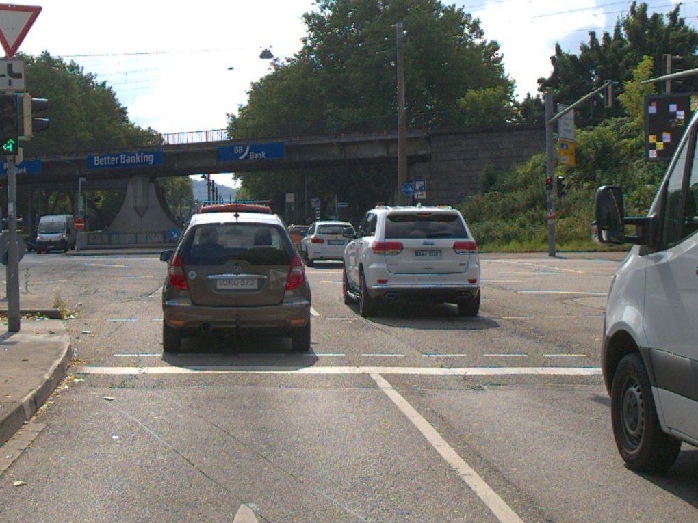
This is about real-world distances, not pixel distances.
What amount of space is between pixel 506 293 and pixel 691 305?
16.1 m

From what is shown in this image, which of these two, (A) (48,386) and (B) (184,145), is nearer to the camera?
(A) (48,386)

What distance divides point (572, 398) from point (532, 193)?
45955 mm

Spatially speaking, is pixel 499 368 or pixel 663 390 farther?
pixel 499 368

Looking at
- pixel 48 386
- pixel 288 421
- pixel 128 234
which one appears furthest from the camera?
pixel 128 234

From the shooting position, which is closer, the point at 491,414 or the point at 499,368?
the point at 491,414

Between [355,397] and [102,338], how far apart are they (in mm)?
5324

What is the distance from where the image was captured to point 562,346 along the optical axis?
1304 cm

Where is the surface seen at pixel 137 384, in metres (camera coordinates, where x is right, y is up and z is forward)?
(-1.84, -1.03, 9.59)

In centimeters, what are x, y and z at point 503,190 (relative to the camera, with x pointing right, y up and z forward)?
(766, 341, 5589)

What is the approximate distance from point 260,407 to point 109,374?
2096 millimetres

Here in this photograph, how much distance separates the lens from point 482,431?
26.4 feet

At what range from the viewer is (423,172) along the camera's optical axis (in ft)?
212

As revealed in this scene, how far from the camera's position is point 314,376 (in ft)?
34.6

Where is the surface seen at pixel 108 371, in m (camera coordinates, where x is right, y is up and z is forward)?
(-2.29, -1.00, 10.44)

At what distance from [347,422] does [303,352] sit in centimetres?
401

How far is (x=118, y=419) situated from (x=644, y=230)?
12.7 feet

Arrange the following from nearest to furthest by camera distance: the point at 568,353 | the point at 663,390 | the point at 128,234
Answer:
1. the point at 663,390
2. the point at 568,353
3. the point at 128,234

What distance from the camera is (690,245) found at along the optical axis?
5868 millimetres

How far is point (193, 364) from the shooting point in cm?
1115

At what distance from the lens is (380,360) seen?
11.6 meters

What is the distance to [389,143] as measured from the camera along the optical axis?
217 feet

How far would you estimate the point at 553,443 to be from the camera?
763cm
